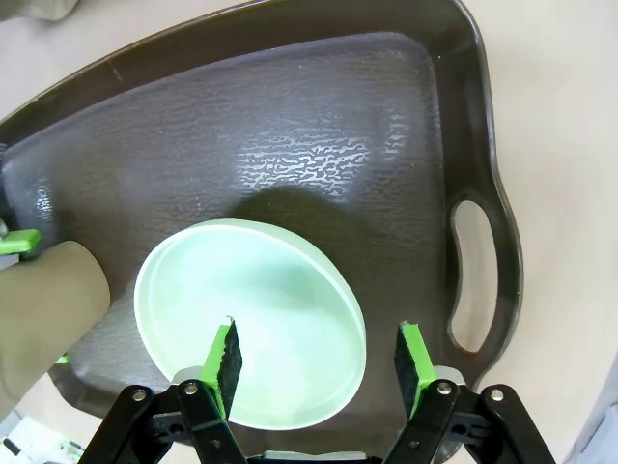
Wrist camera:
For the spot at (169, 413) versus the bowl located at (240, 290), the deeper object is the bowl located at (240, 290).
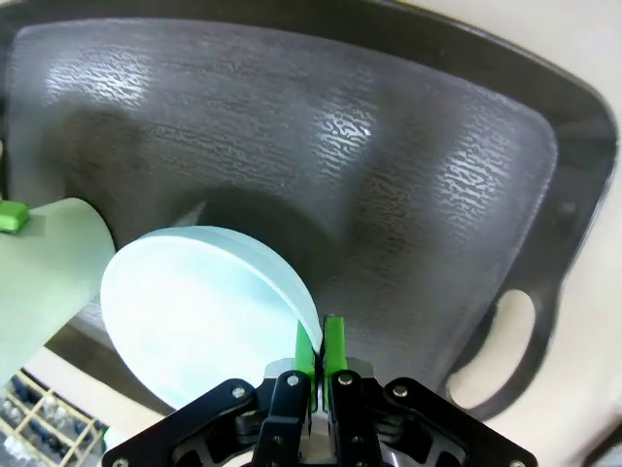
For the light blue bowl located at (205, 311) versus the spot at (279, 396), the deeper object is the light blue bowl located at (205, 311).
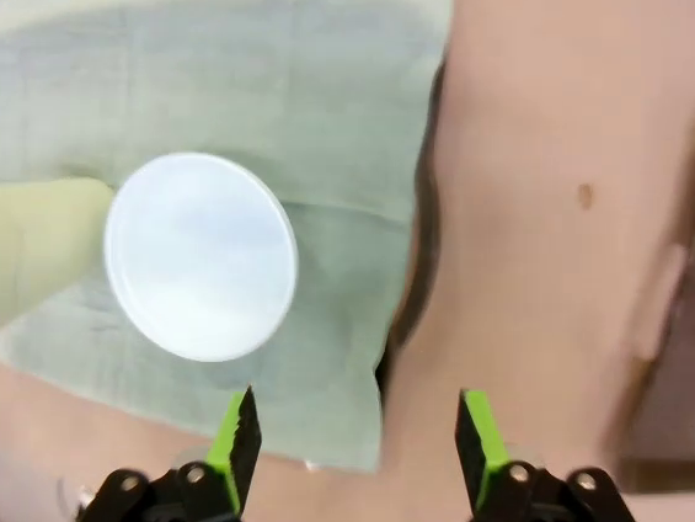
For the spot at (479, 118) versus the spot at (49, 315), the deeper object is the spot at (49, 315).
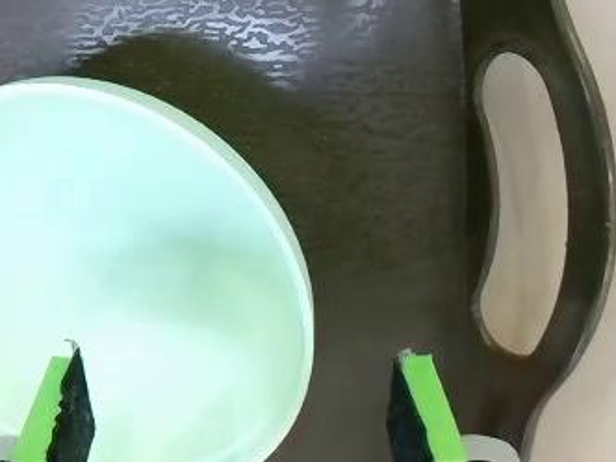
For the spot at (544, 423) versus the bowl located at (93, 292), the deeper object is the spot at (544, 423).
